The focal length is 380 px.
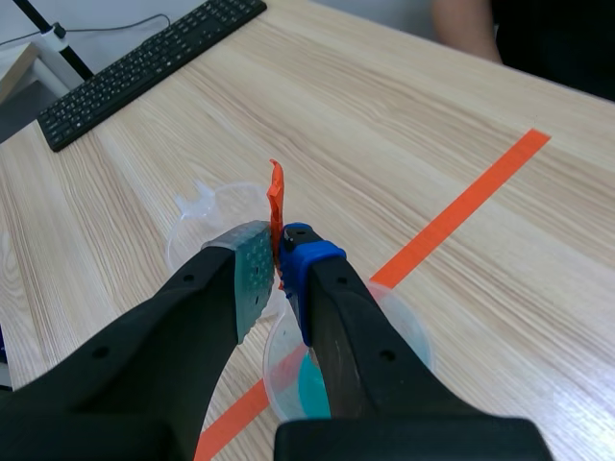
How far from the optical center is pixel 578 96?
36.5 centimetres

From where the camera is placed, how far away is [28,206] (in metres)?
0.524

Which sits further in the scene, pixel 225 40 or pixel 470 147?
pixel 225 40

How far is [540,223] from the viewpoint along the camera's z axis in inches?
12.18

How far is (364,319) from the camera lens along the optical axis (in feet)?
0.249

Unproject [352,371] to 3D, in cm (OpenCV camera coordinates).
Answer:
(0.7, 2.5, 6.6)

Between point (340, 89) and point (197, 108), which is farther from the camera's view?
point (197, 108)

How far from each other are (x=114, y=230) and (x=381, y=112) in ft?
1.132

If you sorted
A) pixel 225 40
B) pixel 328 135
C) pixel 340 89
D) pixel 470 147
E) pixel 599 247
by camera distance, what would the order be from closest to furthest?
pixel 599 247 → pixel 470 147 → pixel 328 135 → pixel 340 89 → pixel 225 40

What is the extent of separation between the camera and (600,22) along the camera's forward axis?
42.9 centimetres

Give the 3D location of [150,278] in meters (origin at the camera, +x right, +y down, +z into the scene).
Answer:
(-0.172, 0.052, 0.395)

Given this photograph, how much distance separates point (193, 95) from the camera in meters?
0.557

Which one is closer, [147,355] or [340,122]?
[147,355]

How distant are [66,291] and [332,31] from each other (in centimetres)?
48.7

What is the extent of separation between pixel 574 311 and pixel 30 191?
2.209 ft

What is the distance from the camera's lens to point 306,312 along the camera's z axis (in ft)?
0.357

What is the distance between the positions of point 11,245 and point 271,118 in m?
0.383

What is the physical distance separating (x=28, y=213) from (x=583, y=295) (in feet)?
2.122

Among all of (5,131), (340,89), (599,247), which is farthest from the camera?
(5,131)

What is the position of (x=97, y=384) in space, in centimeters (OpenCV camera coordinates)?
(-3.3, 2.4, 5.6)

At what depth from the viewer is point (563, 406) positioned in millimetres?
241

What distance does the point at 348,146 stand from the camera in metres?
0.415

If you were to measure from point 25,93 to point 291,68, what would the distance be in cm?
78.7
